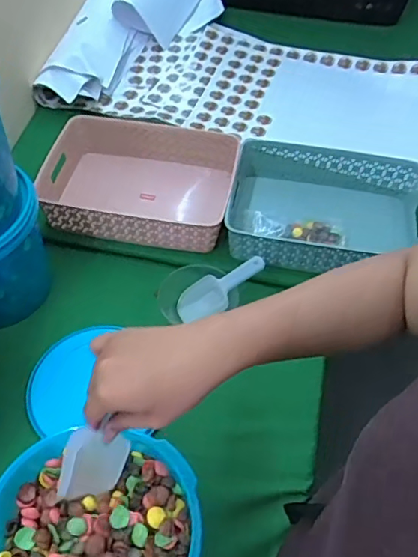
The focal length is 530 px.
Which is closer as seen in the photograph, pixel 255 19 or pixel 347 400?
pixel 347 400

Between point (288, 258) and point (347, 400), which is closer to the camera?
point (347, 400)

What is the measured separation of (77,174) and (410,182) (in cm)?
60.5

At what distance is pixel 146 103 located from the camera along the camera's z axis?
3.700ft

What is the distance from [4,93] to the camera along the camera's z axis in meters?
1.09

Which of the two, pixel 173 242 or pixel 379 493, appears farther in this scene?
pixel 173 242

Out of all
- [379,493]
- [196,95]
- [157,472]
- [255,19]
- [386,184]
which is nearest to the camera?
[379,493]

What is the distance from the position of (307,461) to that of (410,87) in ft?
2.86

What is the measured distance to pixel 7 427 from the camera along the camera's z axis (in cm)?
72.3

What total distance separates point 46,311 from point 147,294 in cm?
16.6

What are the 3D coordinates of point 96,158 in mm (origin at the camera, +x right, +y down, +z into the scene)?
(-210, -222, 998)

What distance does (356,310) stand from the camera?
0.46 m

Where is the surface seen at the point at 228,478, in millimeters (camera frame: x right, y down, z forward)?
(25, 264, 687)

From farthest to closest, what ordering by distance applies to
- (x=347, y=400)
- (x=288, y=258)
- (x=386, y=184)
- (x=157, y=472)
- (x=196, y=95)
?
(x=196, y=95) > (x=386, y=184) > (x=288, y=258) > (x=347, y=400) > (x=157, y=472)

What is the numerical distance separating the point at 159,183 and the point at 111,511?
0.65 meters

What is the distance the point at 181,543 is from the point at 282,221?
566 mm

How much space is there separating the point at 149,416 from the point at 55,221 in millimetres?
558

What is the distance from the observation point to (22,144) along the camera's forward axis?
1.07 m

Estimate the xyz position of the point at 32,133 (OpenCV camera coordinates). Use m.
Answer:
(-0.354, -0.289, 1.077)

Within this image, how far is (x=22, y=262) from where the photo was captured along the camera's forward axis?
753 mm

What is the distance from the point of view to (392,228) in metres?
1.02

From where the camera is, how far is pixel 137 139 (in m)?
0.98

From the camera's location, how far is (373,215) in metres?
1.02
